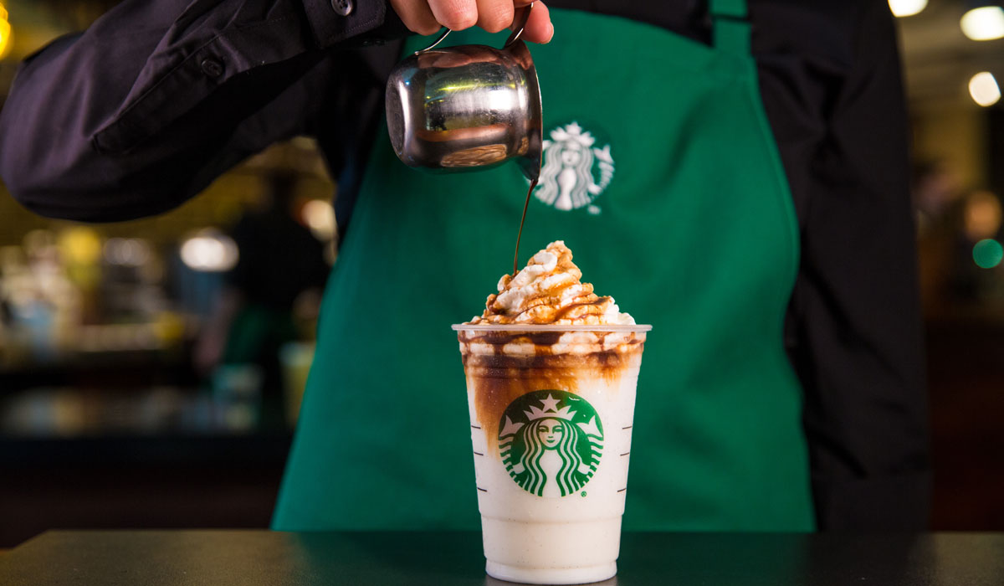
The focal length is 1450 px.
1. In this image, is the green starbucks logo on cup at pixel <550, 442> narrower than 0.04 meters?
no
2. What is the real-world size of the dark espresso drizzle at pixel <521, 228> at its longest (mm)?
50 millimeters
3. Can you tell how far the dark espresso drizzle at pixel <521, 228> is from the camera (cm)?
79.7 centimeters
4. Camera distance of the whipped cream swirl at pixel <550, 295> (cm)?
71.5 centimeters
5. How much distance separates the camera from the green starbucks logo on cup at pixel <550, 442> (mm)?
687 millimeters
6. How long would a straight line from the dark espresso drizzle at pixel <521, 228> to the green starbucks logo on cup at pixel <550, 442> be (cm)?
15.4 centimeters
